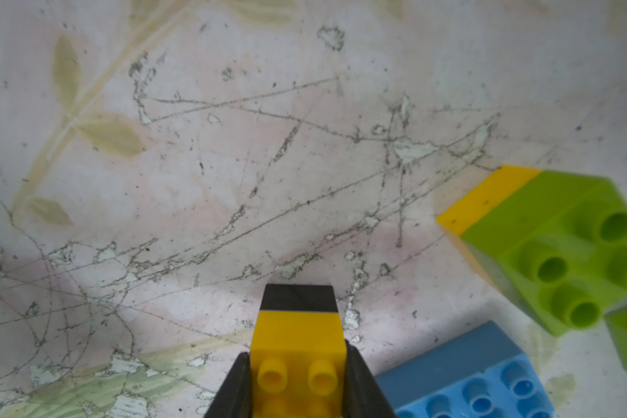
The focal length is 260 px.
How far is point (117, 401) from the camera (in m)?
0.140
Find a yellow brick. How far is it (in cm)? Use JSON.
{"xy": [298, 351], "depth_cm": 8.0}
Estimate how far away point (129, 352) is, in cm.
13.0
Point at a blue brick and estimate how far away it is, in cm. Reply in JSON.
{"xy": [464, 392], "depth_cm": 9.9}
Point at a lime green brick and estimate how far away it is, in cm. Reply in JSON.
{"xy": [563, 247], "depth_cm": 6.2}
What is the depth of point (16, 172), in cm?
10.8
